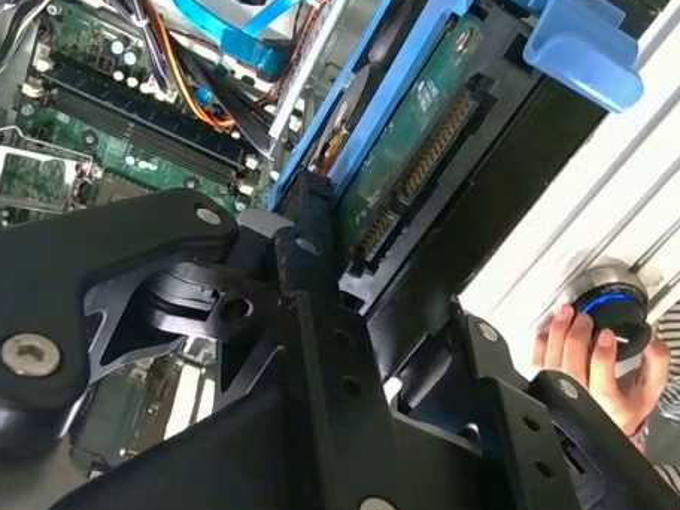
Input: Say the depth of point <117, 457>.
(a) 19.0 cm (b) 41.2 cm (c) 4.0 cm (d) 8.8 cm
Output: (b) 41.2 cm
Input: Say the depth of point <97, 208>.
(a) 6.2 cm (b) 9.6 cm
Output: (b) 9.6 cm
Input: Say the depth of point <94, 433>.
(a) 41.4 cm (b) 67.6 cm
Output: (a) 41.4 cm
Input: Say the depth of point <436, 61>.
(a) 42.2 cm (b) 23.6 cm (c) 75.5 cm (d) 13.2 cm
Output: (d) 13.2 cm
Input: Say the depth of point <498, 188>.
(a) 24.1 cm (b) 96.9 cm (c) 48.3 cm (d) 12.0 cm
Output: (d) 12.0 cm
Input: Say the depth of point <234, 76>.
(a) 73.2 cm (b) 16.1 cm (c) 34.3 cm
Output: (c) 34.3 cm
